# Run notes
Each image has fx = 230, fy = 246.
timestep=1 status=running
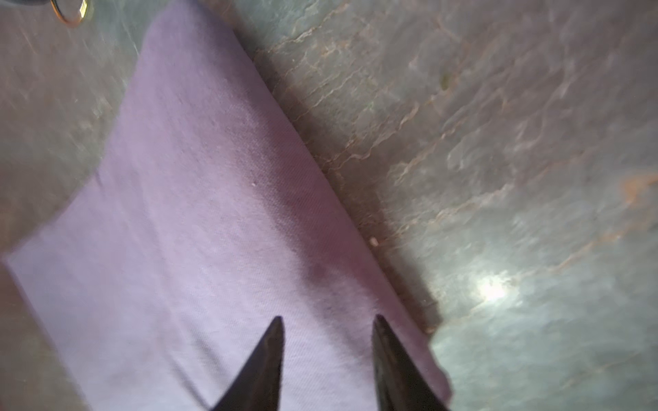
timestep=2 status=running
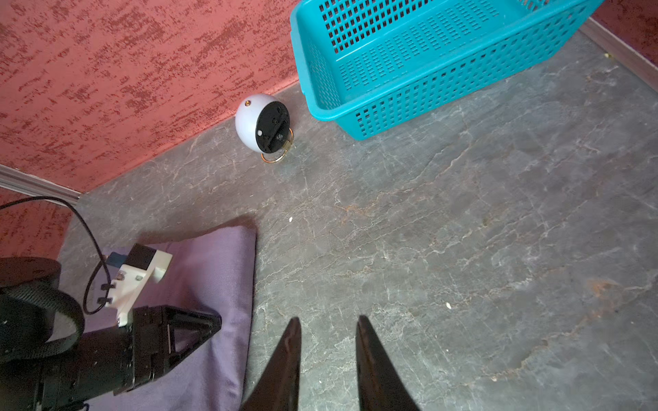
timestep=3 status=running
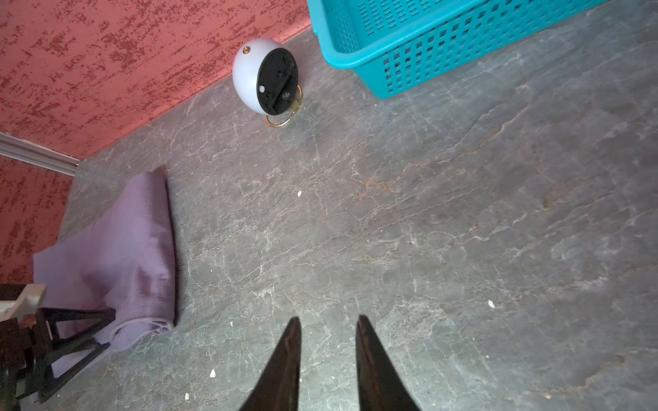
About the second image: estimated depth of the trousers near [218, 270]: 35.5 cm
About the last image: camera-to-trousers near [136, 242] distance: 39.6 cm
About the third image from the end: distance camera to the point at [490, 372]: 14.4 cm
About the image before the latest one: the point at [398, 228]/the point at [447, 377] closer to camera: The point at [447, 377]
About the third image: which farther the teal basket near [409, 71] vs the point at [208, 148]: The point at [208, 148]
